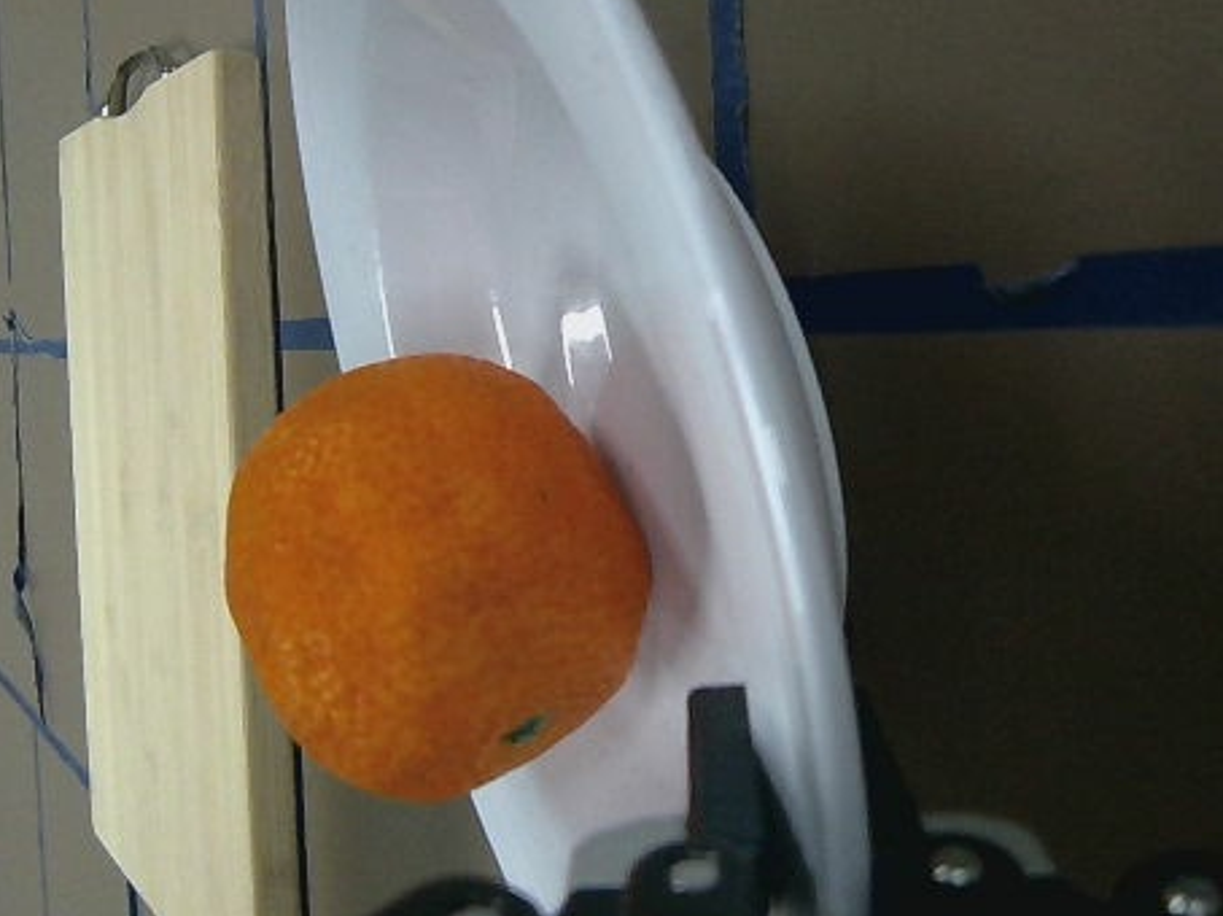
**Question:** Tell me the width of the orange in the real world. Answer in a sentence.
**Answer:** That'd be about 59 millimetres.

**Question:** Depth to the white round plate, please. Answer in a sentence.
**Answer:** I'd estimate 232 millimetres.

